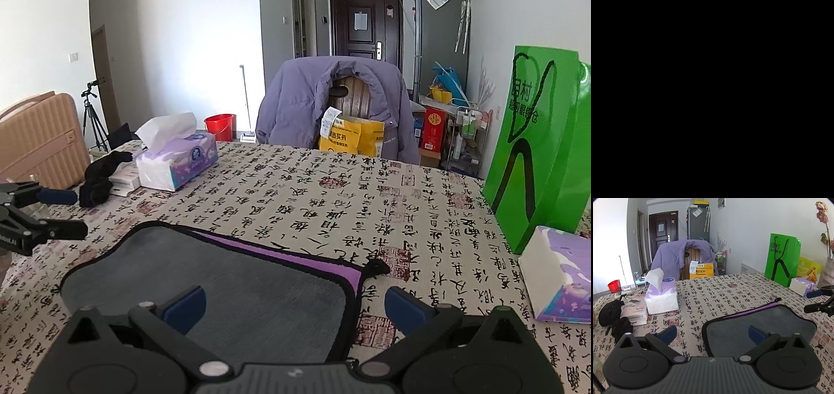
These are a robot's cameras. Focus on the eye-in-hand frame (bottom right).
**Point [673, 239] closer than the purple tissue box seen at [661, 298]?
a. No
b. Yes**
a

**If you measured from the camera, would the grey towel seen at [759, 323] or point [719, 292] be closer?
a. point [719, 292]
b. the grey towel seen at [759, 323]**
b

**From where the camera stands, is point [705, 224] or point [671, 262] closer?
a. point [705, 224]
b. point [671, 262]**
b

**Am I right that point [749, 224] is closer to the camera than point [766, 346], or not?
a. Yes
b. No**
b

